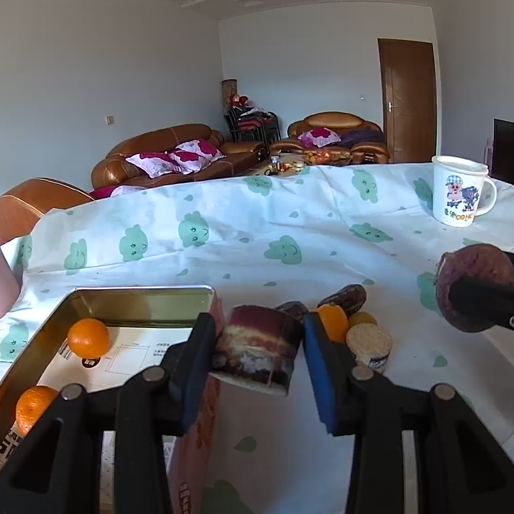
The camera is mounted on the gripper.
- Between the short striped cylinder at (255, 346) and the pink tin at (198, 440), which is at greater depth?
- the pink tin
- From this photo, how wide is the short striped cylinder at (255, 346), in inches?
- about 1.2 inches
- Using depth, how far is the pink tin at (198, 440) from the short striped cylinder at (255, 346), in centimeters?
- about 7.7 centimeters
